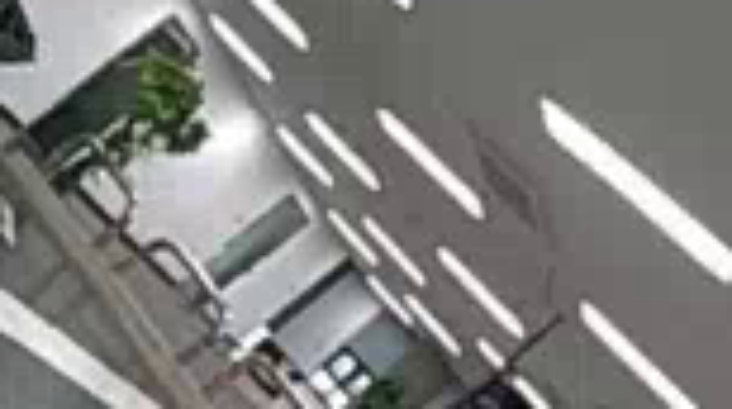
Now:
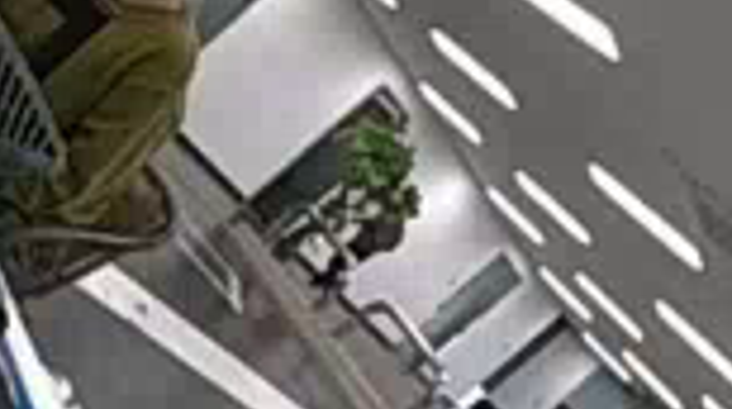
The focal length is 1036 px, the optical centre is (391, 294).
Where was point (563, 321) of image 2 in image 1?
[349, 263]
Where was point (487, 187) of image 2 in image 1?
[277, 127]
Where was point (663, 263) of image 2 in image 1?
[446, 211]
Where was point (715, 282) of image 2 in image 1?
[494, 231]
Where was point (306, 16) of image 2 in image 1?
out of view
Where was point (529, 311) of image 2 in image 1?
[315, 253]
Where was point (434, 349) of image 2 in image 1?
[219, 288]
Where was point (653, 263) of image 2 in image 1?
[437, 210]
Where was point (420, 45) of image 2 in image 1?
out of view
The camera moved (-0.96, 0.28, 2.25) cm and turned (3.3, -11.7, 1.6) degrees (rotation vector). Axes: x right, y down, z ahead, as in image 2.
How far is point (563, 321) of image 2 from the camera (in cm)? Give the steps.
Match in image 1: (349, 263)
Lens distortion: small
With the camera's turn undone = (349, 263) rotated by (-3.3, 11.7, -1.6) degrees = (562, 321)
Parallax in x = 562 - 563 = -1 px, too small to triangulate
Depth ≈ 873.1 cm
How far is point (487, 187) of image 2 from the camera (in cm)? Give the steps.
Match in image 1: (277, 127)
Lens distortion: small
With the camera's turn undone = (277, 127) rotated by (-3.3, 11.7, -1.6) degrees = (486, 188)
Parallax in x = 486 - 487 = -1 px, too small to triangulate
Depth ≈ 854.7 cm
